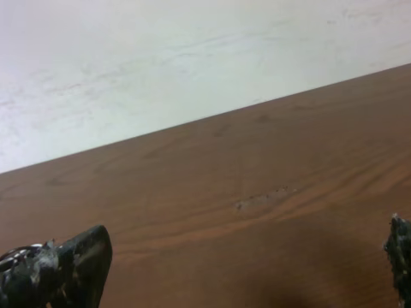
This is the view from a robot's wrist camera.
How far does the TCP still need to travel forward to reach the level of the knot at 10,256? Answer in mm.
184 mm
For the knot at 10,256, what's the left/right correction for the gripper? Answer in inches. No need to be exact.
11 in left
